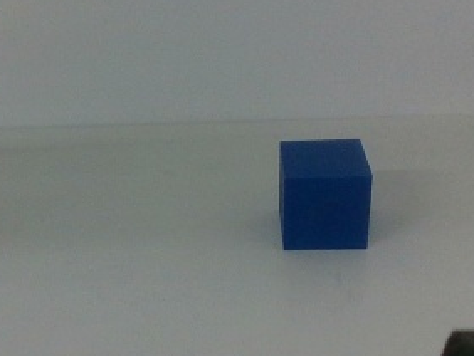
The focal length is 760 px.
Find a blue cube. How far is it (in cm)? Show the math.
Pixel: (325, 172)
Edges: (326, 140), (326, 249)
Size in the image = 249 − 140 = 109 px
Actual size ≈ 6.7 cm
Distance from the camera = focal length × actual size ÷ size in the image = 760 × 6.7 ÷ 109 = 46.7 cm
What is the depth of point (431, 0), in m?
0.576
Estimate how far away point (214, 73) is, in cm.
61.6
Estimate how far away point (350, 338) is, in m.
0.385
